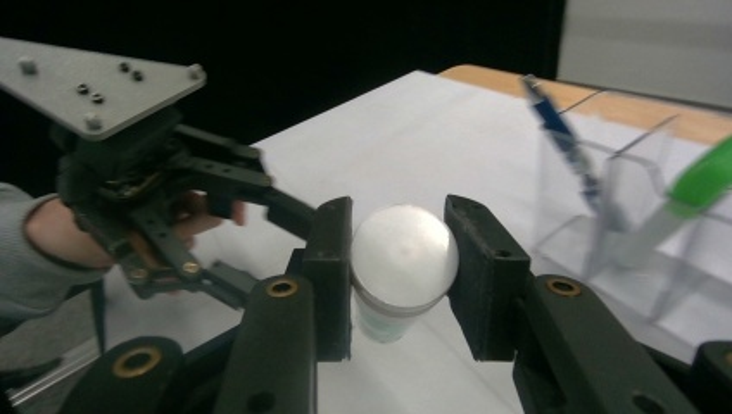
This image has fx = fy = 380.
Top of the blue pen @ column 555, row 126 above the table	118 millimetres.
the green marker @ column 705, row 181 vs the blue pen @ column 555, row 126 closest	The green marker.
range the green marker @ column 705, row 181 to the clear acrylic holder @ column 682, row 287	60 millimetres.
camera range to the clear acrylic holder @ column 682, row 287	186 millimetres.
